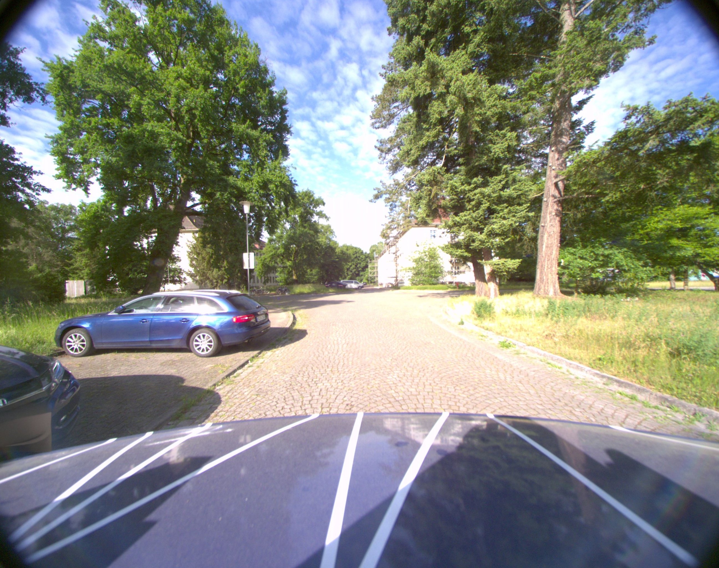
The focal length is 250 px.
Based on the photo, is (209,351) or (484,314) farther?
(484,314)

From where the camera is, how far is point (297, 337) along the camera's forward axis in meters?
8.11

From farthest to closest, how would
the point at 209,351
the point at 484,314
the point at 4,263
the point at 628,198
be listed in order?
the point at 4,263 → the point at 628,198 → the point at 484,314 → the point at 209,351

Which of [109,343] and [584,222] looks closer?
[109,343]

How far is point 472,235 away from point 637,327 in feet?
23.7

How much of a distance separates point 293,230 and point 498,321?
2217 inches

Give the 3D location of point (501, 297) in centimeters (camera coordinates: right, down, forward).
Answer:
(811, 63, 1462)

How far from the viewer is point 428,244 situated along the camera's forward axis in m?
43.4

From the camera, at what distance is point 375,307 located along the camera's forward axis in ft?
50.4

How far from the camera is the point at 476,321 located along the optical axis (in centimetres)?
896

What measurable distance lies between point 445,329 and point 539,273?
7.63 metres

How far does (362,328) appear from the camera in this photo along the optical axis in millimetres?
9010

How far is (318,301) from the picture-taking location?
872 inches

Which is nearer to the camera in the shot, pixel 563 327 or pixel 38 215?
pixel 563 327

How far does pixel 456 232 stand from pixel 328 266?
58263 mm

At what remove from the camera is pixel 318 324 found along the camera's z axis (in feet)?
34.1

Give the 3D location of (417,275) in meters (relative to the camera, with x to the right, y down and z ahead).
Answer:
(9.57, -1.92, 42.78)

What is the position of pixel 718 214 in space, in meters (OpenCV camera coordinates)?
(22.96, -4.62, 16.19)

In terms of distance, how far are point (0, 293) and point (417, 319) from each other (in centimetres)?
2698

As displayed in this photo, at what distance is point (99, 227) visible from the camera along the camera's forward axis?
20.2m

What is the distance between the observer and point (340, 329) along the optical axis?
8987 mm

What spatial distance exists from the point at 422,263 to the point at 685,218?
94.9ft

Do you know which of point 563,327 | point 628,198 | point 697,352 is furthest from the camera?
point 628,198
